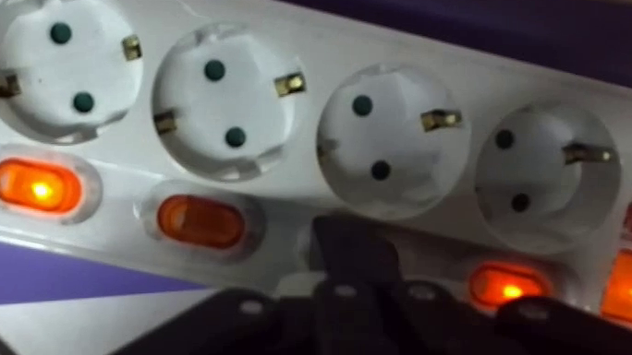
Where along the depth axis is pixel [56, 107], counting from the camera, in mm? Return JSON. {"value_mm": 175}
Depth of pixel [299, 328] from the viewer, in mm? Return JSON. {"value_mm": 124}
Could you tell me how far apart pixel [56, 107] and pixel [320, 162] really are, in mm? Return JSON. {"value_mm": 72}
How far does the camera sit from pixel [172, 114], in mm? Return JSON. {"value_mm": 180}
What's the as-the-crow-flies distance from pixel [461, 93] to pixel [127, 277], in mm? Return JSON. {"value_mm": 110}
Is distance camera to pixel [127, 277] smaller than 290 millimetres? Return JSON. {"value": true}
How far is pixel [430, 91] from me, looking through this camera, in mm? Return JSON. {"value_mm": 187}
